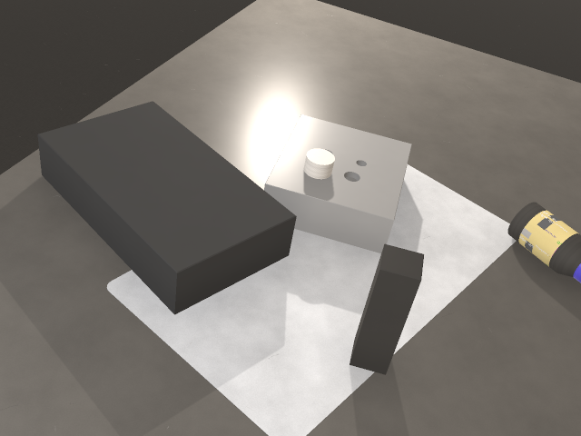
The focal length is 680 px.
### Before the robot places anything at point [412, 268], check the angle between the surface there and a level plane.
0°

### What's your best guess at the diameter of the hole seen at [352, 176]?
1.7 cm

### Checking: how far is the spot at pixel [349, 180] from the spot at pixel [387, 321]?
21.0 cm

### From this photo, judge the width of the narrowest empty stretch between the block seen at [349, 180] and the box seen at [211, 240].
1.2 cm

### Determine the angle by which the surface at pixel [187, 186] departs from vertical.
90°

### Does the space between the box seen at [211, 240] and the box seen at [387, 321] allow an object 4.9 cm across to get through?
yes

